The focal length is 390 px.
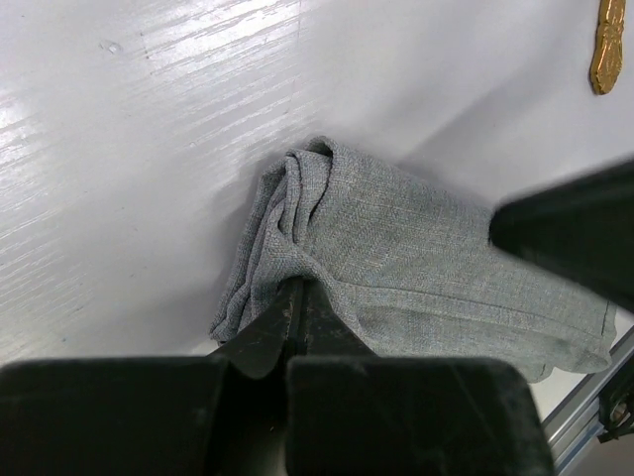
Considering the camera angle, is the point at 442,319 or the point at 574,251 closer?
the point at 574,251

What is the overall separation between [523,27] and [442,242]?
0.114m

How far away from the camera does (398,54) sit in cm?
15.7

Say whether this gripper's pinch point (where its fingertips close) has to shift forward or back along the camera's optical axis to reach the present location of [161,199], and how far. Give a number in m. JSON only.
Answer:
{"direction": "back", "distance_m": 0.022}

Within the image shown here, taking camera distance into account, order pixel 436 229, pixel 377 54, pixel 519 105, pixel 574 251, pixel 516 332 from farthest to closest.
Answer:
pixel 516 332
pixel 519 105
pixel 436 229
pixel 377 54
pixel 574 251

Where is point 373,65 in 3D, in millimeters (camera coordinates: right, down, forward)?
(22, -70, 153)

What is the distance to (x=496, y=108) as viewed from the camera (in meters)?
0.196

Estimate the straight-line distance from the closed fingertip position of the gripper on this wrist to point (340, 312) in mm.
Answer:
27

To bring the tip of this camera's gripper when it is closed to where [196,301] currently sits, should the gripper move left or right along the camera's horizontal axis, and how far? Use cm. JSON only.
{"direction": "left", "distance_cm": 4.0}

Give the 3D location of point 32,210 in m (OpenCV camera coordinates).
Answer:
(-0.083, -0.009, 0.110)

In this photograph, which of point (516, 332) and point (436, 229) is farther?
point (516, 332)

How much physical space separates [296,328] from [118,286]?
0.071 metres

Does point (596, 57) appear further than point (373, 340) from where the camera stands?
Yes

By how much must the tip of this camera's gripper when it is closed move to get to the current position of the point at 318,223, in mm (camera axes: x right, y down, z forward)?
(5, -24, 3)

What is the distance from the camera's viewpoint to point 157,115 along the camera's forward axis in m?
0.120

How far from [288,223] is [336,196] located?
0.071 ft

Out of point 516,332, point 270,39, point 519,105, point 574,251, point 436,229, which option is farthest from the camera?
point 516,332

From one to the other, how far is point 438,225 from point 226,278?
0.328 ft

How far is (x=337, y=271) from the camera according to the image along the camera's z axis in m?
0.168

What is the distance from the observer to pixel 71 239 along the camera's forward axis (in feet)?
0.386

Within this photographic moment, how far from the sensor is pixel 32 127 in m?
0.105

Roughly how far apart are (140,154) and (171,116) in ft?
0.051

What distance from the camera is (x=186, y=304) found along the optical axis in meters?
0.143

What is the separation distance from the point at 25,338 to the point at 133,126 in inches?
2.90

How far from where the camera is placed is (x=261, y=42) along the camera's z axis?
12.9cm

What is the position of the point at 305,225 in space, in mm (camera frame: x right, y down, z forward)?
(-5, -7, 147)

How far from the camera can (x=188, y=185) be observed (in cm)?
13.1
